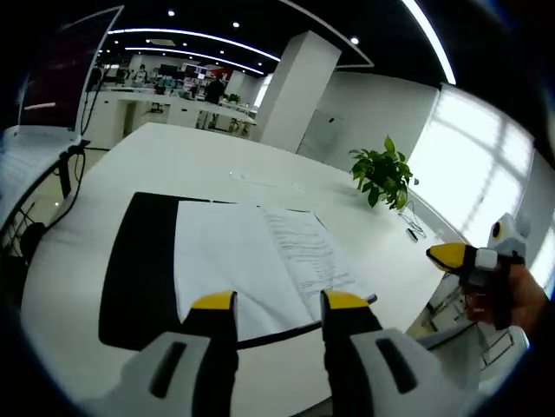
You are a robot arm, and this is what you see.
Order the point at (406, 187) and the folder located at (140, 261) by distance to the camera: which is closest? the folder located at (140, 261)
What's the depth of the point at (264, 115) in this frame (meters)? roughly 2.743 meters
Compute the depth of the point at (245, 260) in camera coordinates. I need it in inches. roughly 11.6 inches
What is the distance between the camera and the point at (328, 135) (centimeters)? roughly 320.8 centimeters
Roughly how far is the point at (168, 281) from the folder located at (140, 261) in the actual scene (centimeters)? roughly 5.6 centimeters
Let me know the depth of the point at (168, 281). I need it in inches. roughly 8.1 inches
